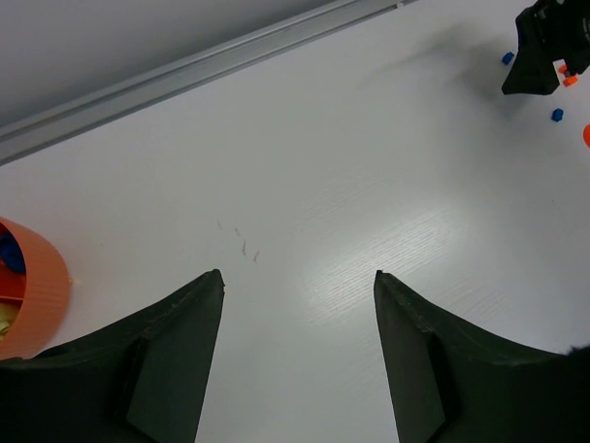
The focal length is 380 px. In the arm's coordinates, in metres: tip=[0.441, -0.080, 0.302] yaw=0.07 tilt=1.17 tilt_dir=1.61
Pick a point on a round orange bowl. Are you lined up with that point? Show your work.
Round orange bowl: at (42, 313)
Where the gripper would land if lowered vertically: (285, 325)
Offset right in the image ~ -0.224 m
Offset up in the image ~ 0.007 m
Image right, in the arm's axes = (cos(yaw), sin(yaw)) = (cos(0.07), sin(0.07)) = (0.998, 0.070)
Image up, in the arm's axes = (-sin(yaw), cos(yaw)) = (-0.070, 0.998)
Move = offset right * image right + offset up * image up = -0.224 * (0.998, 0.070) + 0.007 * (-0.070, 0.998) = (-0.224, -0.009) m
New position = tip + move = (0.441, -0.080) + (-0.224, -0.009) = (0.217, -0.089) m
Length of the move = sqrt((-0.224)**2 + (-0.009)**2) = 0.224 m
Lined up (within 0.02 m)? 0.224 >= 0.02, so no
